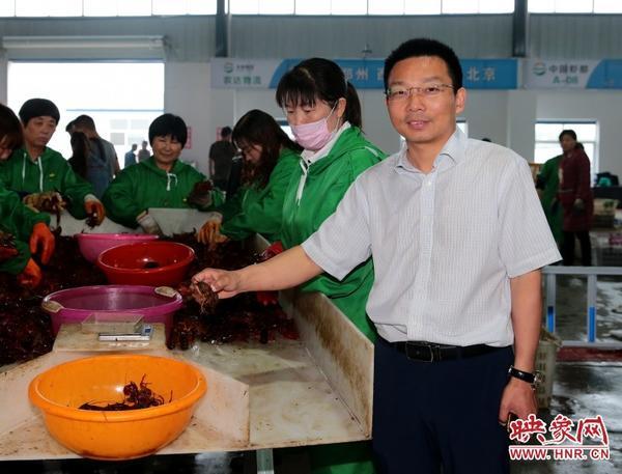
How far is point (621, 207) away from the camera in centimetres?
1514

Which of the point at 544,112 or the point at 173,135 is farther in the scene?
the point at 544,112

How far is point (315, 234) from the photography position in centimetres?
215

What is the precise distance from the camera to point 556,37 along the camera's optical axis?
53.9ft

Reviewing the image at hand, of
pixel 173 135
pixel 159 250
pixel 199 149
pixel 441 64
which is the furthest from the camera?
pixel 199 149

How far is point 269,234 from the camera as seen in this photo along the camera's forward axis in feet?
11.9

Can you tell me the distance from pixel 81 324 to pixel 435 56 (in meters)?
1.12

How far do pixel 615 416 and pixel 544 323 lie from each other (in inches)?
57.0

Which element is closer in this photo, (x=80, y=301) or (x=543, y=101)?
(x=80, y=301)

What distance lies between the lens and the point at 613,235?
29.4 feet

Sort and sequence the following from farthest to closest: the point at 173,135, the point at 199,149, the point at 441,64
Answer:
1. the point at 199,149
2. the point at 173,135
3. the point at 441,64

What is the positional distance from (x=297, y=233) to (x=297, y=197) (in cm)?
13

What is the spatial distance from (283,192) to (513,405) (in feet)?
6.36

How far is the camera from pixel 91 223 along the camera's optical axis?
4.08 meters

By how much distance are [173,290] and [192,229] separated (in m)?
2.32

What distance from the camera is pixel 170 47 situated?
1672 cm

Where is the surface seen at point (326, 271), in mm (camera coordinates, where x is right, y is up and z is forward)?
(44, -101, 2160)

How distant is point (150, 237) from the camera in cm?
327

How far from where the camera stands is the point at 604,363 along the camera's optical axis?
16.8 feet

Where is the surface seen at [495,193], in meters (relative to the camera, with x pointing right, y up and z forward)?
(0.44, 0.10, 1.75)

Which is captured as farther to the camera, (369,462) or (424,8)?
(424,8)

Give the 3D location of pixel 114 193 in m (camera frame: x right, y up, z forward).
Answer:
(-1.17, 0.26, 4.37)

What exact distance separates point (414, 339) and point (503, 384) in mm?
246
